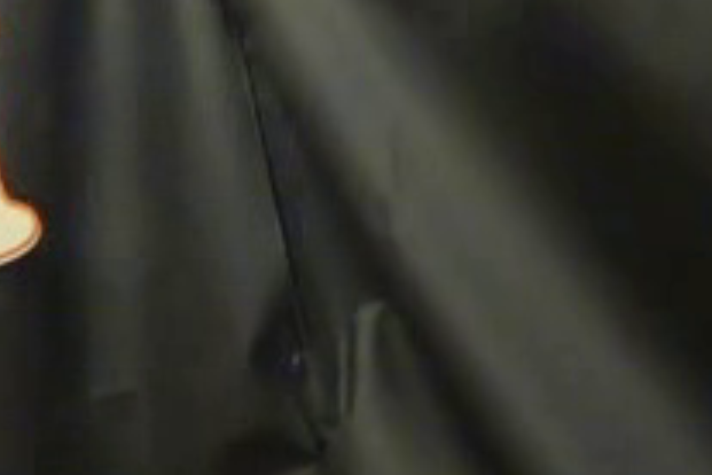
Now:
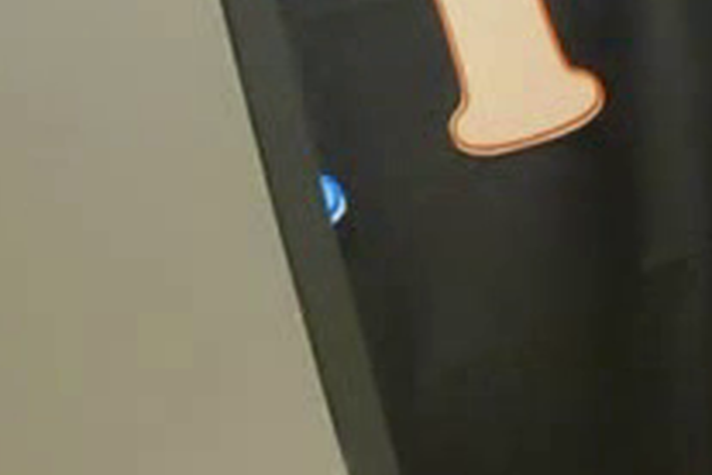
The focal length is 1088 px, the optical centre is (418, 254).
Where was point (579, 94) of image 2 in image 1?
[17, 225]
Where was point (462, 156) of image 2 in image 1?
out of view
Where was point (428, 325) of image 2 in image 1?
out of view
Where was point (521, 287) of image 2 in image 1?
out of view
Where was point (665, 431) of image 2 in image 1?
out of view
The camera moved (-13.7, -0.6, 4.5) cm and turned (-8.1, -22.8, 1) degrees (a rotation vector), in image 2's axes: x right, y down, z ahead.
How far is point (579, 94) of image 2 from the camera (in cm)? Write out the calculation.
Match in image 1: (17, 225)
Lens distortion: too large to triangulate
Estimated depth ≈ 110.2 cm
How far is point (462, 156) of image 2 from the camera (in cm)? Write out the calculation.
Match in image 1: out of view, so can't triangulate
Estimated depth ≈ 104.8 cm
